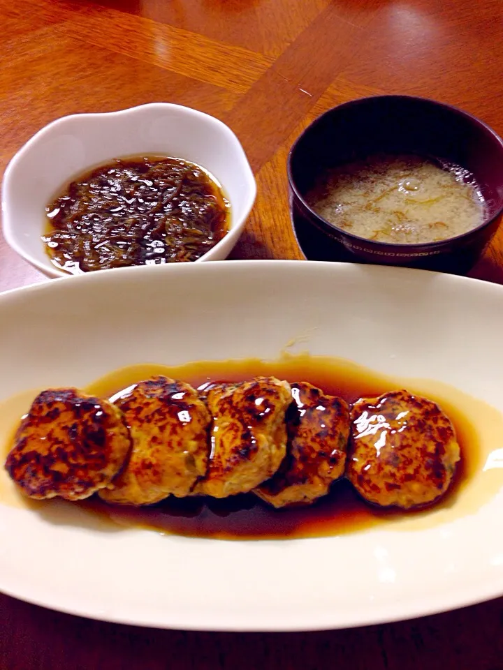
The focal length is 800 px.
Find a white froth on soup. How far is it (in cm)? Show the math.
Position in the image: (399, 199)
Opposite edges: (307, 194), (484, 204)
Apparent span = sqrt((484 - 307)^2 + (204 - 194)^2) = 177 px
Actual span: about 8.7 cm
Depth = focal length * actual span / apparent span = 800 * 8.7 / 177 = 39.3 cm
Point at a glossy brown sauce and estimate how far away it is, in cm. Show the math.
Position in the image: (135, 215)
Opposite edges: (42, 237), (225, 199)
Apparent span = sqrt((225 - 42)^2 + (237 - 199)^2) = 187 px
Actual span: about 9.8 cm
Depth = focal length * actual span / apparent span = 800 * 9.8 / 187 = 41.9 cm
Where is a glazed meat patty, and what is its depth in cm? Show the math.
Position in the image: (68, 446)
Opposite edges: (12, 478), (121, 414)
Apparent span = sqrt((121 - 12)^2 + (478 - 414)^2) = 126 px
Actual span: about 5.5 cm
Depth = focal length * actual span / apparent span = 800 * 5.5 / 126 = 34.9 cm
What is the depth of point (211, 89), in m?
0.513
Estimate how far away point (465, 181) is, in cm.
38.9
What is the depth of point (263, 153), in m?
0.474
